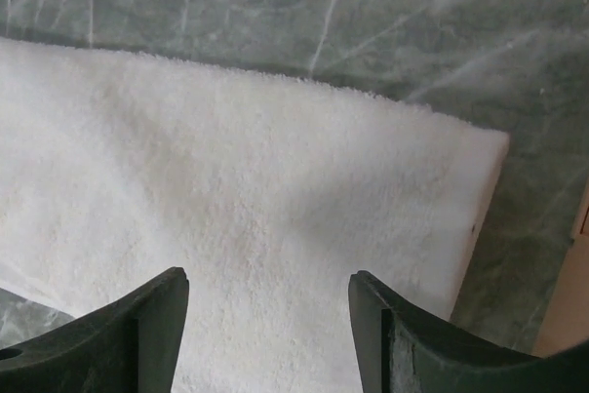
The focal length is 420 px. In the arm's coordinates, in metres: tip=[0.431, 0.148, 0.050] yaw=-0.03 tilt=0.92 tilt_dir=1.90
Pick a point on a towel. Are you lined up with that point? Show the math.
Towel: pixel (77, 169)
Spot straight below the gripper: (310, 266)
Gap right in the picture ≈ -0.143 m
Gap up in the picture ≈ 0.048 m
Picture right, in the arm's axes = (cos(yaw), sin(yaw)) = (cos(-0.03), sin(-0.03)) = (1.000, -0.030)
Picture up, in the arm's axes = (-sin(yaw), cos(yaw)) = (0.030, 1.000)
Move = gap right × picture right + gap up × picture up = -0.143 × (1.000, -0.030) + 0.048 × (0.030, 1.000) = (-0.142, 0.052) m
Target = tip + move = (0.431, 0.148) + (-0.142, 0.052) = (0.289, 0.200) m
Distance to move = √((-0.142)² + 0.052²) = 0.151 m
Lined up (within 0.02 m)? 0.151 ≥ 0.02, so no
